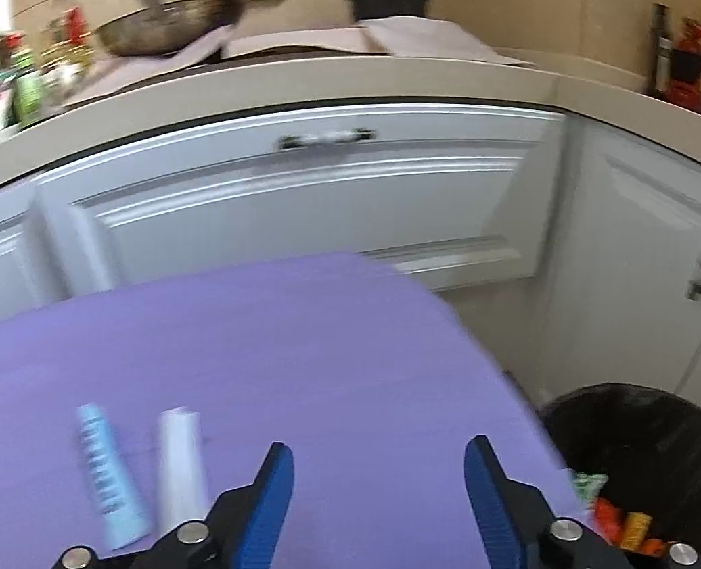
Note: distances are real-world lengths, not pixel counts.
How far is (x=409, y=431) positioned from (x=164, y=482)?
0.129 m

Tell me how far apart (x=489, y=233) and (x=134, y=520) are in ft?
2.082

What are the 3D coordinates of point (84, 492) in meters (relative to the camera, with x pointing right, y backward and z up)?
(-0.146, -0.168, -0.104)

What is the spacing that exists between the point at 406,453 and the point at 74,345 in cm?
26.6

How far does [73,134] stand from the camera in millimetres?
432

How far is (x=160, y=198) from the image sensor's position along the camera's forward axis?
0.487m

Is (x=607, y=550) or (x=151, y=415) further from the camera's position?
(x=151, y=415)

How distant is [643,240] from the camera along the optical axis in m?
0.498

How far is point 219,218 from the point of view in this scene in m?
0.524

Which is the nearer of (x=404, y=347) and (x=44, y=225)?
(x=404, y=347)

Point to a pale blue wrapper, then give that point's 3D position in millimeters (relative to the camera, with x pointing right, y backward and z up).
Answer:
(109, 476), at (-124, -166, -90)

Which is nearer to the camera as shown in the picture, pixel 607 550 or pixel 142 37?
pixel 607 550

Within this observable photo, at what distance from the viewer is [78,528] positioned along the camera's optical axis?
0.149 m

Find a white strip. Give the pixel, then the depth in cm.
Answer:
(180, 469), 17.5 cm

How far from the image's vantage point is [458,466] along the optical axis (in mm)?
178

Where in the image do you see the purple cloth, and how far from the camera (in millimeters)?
(237, 382), 237 millimeters

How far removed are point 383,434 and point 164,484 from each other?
0.116 m

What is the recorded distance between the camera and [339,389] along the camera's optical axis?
227mm

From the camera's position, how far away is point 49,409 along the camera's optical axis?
219 mm

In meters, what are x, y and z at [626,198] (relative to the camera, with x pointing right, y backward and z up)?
(0.410, -0.519, 0.148)
